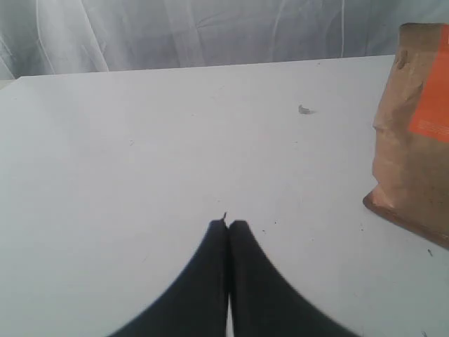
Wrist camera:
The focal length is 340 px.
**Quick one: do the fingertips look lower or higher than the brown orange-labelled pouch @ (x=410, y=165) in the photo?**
lower

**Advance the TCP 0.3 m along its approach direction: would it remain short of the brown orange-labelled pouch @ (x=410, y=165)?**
no

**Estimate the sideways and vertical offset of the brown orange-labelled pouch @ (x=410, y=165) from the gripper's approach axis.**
0.149 m to the right and 0.036 m down

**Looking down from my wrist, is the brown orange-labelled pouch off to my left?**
no

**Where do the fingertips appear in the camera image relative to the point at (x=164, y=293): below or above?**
above

